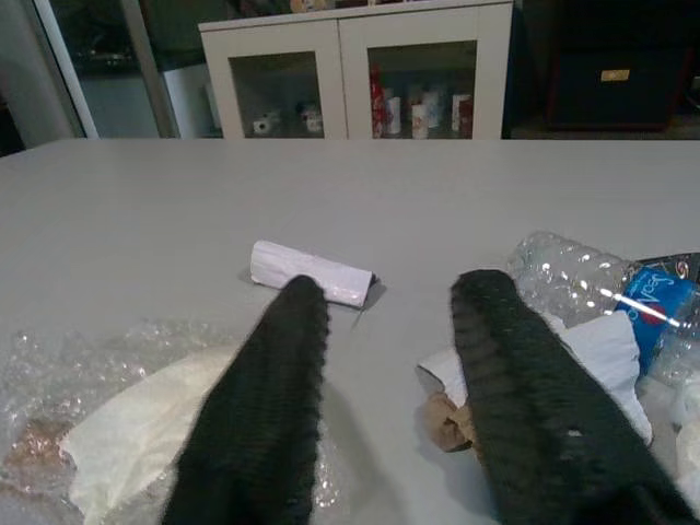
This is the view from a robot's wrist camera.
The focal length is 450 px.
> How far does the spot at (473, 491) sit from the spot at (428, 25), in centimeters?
~94.6 cm
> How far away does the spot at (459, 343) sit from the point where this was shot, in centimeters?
~8.9 cm
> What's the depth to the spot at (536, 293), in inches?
~10.1 in
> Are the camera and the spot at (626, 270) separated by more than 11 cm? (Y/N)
Y
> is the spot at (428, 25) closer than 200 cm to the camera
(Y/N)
Y
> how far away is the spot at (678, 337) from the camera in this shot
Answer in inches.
~8.2 in
